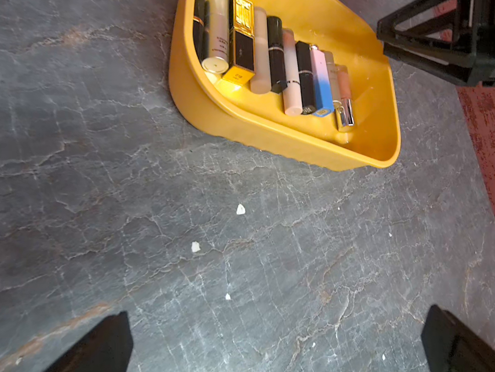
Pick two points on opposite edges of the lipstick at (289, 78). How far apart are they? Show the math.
Real size ≈ 9.5 cm
Edge pixels: (284, 29), (294, 115)
Size in the image = √((294 − 284)² + (115 − 29)²) = 87 px
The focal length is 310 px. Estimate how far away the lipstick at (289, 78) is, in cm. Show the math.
Distance = focal length × real size ÷ size in the image = 310 × 9.5 ÷ 87 = 33.9 cm
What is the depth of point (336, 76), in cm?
37.0
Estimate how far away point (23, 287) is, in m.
0.167
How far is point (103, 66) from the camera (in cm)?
22.4
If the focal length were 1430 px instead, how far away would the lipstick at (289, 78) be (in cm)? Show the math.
Distance = focal length × real size ÷ size in the image = 1430 × 9.5 ÷ 87 = 156.1 cm
